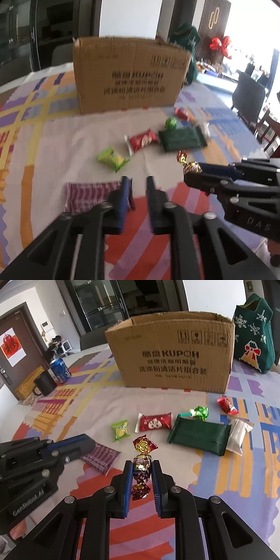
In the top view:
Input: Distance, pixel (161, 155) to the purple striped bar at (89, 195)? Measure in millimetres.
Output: 134 mm.
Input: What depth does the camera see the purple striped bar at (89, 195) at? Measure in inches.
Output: 6.3 in.
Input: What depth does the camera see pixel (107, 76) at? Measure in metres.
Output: 0.215 m.
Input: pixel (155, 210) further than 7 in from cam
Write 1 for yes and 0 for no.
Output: 0
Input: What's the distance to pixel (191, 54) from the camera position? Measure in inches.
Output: 8.7 in.
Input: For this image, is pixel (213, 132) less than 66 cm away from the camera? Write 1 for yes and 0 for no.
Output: 1
